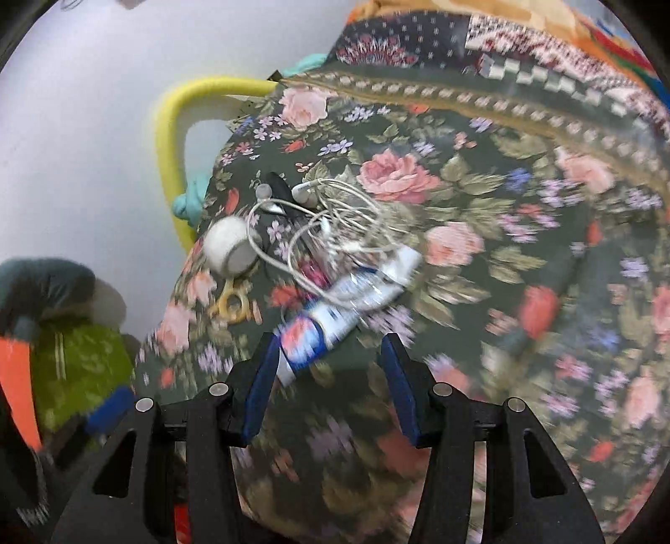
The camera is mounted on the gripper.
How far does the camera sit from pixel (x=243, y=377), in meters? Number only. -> 0.085
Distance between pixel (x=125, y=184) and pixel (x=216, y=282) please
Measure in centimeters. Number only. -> 65.8
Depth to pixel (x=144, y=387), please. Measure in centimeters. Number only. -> 20.7
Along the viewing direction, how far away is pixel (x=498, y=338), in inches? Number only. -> 4.0
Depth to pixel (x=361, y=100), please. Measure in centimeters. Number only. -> 21.5
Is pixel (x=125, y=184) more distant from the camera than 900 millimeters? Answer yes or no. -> No
